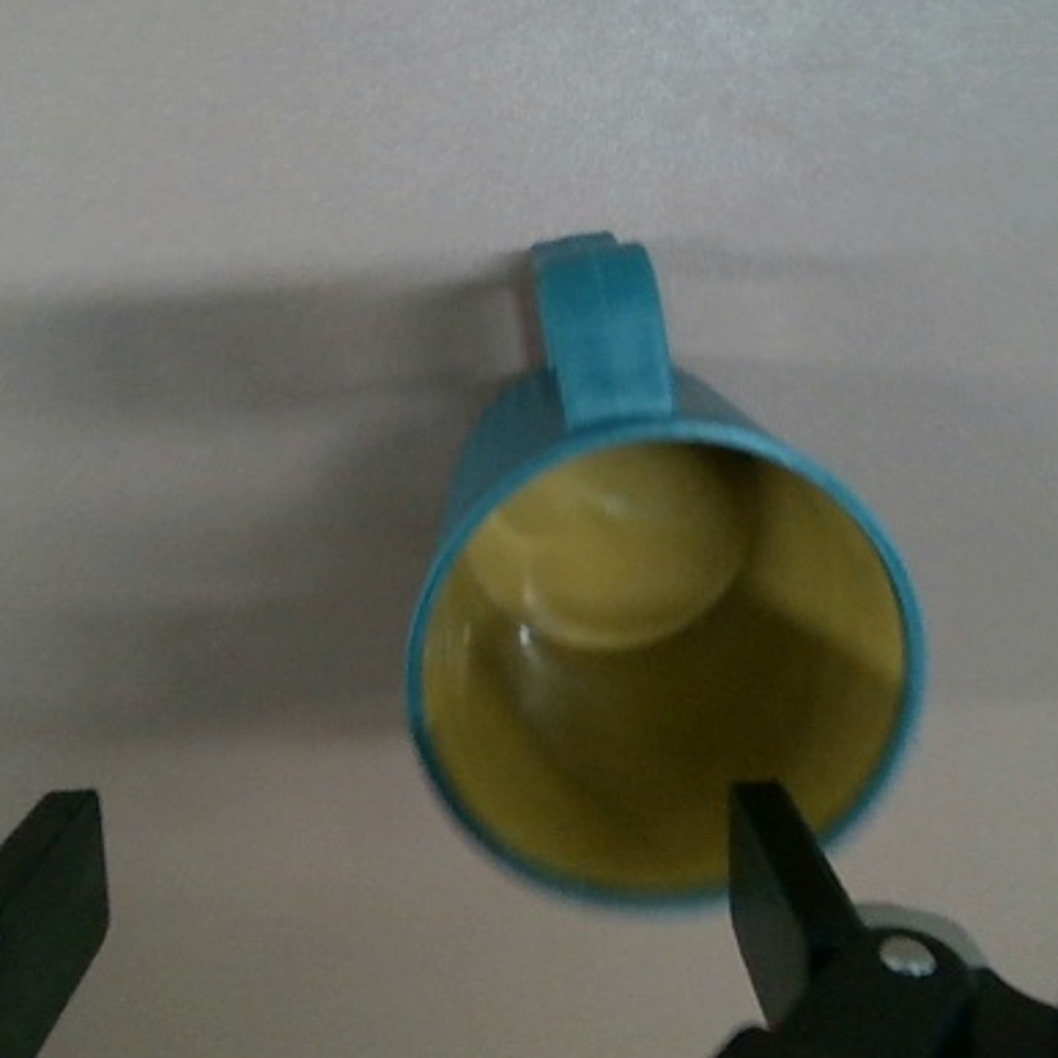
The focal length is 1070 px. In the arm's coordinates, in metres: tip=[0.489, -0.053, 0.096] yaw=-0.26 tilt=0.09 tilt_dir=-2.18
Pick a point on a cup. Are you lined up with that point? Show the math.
Cup: at (664, 612)
Spot straight below the gripper: (432, 722)
Gap right in the picture ≈ 0.049 m
Gap up in the picture ≈ -0.006 m, ignoring height (the point only appears above the landing spot because of the viewpoint)
Picture right, in the arm's axes = (cos(yaw), sin(yaw)) = (cos(-0.26), sin(-0.26)) = (0.966, -0.257)
Picture up, in the arm's axes = (-sin(yaw), cos(yaw)) = (0.257, 0.966)
Move = gap right * picture right + gap up * picture up = 0.049 * (0.966, -0.257) + (-0.006) * (0.257, 0.966) = (0.046, -0.018) m
Target = tip + move = (0.489, -0.053) + (0.046, -0.018) = (0.535, -0.071) m
Length of the move = sqrt(0.046^2 + (-0.018)^2) = 0.049 m
Lined up (within 0.02 m)? 0.049 >= 0.02, so no
